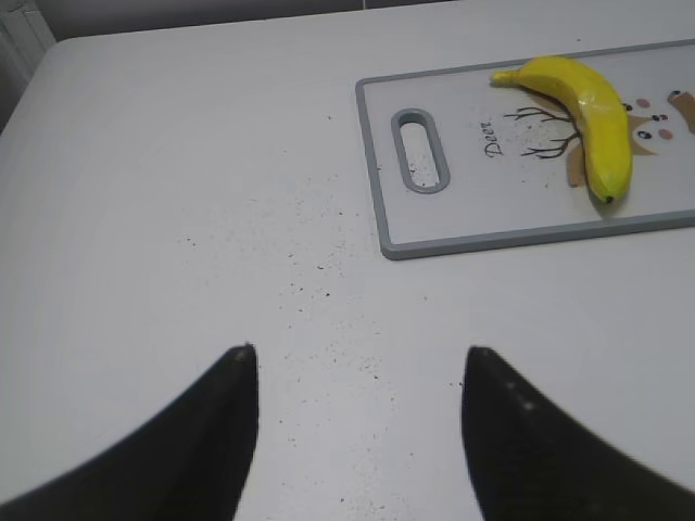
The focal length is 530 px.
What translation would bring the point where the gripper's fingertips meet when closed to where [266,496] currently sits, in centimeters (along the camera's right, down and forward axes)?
(-5.1, 11.4, 19.3)

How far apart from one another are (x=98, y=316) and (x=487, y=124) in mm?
363

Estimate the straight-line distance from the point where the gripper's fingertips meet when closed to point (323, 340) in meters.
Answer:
0.255

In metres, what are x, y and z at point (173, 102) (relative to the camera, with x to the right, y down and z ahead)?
(-0.183, -0.147, 0.552)

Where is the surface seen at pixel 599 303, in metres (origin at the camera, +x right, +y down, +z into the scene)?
(0.174, 0.041, 0.375)

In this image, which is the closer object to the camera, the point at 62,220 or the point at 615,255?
the point at 615,255

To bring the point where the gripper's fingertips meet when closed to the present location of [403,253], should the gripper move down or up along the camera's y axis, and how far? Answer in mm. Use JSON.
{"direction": "up", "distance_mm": 26}

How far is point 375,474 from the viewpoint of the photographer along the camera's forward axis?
316mm

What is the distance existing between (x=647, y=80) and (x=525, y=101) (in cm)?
12.0

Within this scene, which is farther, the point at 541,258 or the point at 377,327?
the point at 541,258

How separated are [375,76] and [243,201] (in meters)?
0.205

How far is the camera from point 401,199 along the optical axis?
44.0 cm

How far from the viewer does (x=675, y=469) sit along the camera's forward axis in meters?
0.306

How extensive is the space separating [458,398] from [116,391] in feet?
0.742

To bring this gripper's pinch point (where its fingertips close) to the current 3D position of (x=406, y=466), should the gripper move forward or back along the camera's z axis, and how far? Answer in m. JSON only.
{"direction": "forward", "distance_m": 0.198}

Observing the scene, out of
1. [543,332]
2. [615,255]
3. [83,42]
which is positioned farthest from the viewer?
[83,42]

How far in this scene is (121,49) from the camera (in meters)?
0.620

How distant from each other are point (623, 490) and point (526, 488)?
0.018 metres

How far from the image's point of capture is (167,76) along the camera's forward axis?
58.0cm

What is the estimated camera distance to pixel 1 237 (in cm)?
45.3

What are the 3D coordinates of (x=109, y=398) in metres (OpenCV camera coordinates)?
(-0.160, 0.102, 0.357)

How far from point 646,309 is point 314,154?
29.4 cm

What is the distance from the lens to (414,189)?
17.49 inches

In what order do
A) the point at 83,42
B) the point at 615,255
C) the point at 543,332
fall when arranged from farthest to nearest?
the point at 83,42 > the point at 615,255 > the point at 543,332

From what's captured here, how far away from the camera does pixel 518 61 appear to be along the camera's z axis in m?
0.545

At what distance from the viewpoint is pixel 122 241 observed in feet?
1.444

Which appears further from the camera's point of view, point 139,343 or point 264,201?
point 264,201
